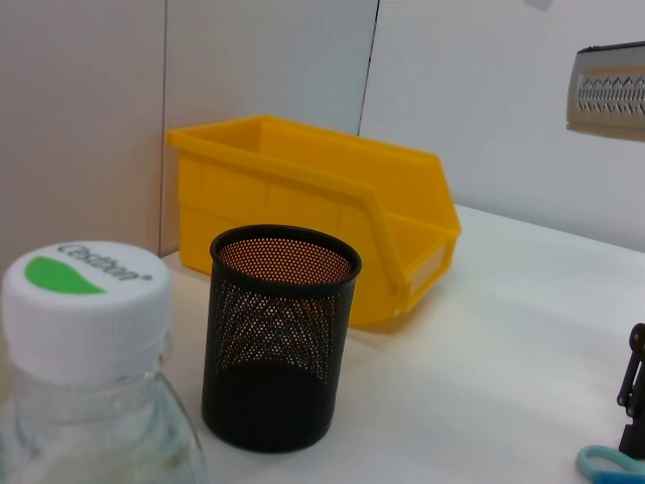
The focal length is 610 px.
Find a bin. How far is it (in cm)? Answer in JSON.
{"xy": [333, 184], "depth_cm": 42.5}
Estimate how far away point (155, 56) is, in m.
0.477
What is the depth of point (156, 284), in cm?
12.1
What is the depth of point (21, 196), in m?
0.405
